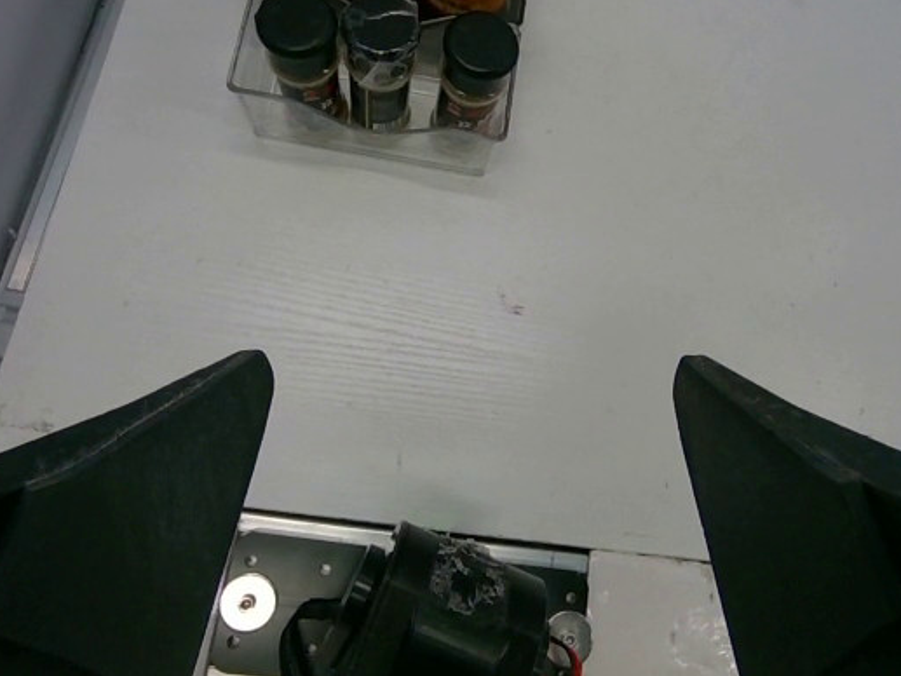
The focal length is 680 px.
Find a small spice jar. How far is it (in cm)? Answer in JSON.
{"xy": [379, 28], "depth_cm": 34.6}
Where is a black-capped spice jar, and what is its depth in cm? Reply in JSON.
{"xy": [480, 42], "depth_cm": 34.9}
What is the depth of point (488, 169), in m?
0.457
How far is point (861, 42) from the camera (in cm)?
54.1
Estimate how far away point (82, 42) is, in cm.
45.8
